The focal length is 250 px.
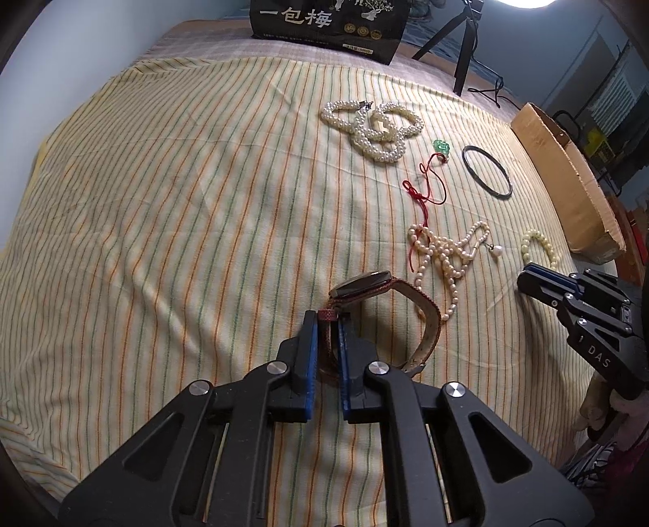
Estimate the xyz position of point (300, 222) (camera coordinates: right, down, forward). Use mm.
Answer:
(-15, -20, 146)

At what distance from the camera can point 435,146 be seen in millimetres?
207

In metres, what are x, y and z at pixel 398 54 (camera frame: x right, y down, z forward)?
(0.138, -0.378, 0.341)

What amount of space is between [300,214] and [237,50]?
0.292m

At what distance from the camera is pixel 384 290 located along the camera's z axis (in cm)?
11.6

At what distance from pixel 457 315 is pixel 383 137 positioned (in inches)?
6.02

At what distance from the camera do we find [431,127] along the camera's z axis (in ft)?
0.736

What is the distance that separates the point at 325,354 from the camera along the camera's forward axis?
0.367 feet

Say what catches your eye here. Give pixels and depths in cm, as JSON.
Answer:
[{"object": "striped cloth", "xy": [162, 202], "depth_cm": 13.2}, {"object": "wristwatch", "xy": [377, 283], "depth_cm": 11.5}]

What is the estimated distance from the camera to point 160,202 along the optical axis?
0.433 ft

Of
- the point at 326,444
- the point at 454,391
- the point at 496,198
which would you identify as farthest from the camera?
the point at 496,198

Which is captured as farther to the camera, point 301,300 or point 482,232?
point 482,232

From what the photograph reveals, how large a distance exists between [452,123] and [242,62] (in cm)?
25.7

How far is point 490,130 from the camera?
265mm

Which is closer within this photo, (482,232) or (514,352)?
(514,352)

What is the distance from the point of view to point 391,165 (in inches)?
7.24

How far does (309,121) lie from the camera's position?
18.7cm

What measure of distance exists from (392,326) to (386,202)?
0.082m
